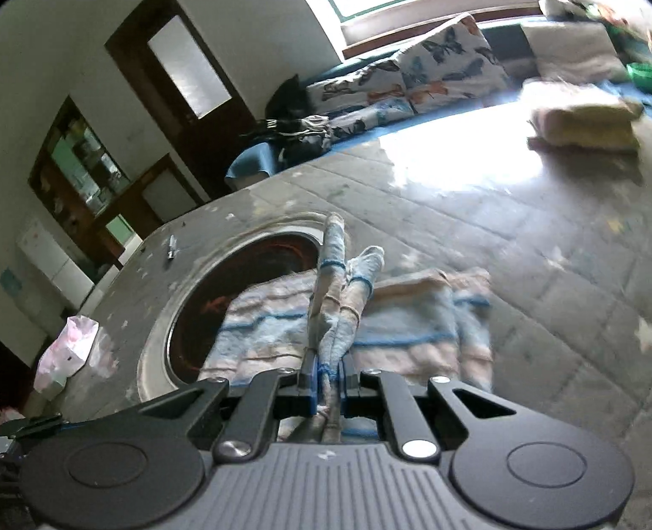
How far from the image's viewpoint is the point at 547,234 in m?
0.22

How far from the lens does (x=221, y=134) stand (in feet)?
8.23

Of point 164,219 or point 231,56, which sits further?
point 164,219

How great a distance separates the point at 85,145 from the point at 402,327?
162.10 inches

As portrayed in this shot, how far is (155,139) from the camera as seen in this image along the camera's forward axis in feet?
7.96

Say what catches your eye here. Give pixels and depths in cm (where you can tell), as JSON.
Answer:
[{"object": "window", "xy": [411, 1]}, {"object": "striped cloth", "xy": [411, 321], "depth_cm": 20.2}, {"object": "crumpled pink bag", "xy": [68, 348], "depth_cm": 44.1}, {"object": "round dark plate", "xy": [241, 279]}, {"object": "folded pale garment", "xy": [585, 123]}, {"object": "dark door", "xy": [186, 68], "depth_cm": 219.6}]

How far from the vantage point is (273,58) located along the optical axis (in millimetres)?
1806

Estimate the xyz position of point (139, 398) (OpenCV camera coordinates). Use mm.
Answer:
(-228, 160, 310)

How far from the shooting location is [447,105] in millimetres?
1427

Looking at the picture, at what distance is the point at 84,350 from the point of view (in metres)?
0.48

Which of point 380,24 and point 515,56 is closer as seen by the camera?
point 515,56

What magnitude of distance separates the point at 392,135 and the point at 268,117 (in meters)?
1.71

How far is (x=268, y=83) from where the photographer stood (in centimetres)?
194.7

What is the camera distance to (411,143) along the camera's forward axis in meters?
0.46

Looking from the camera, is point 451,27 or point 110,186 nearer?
point 451,27

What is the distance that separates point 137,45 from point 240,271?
3016 millimetres

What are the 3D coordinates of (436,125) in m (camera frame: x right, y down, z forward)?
(0.185, -0.236, 0.470)

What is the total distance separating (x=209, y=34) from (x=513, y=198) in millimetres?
2381
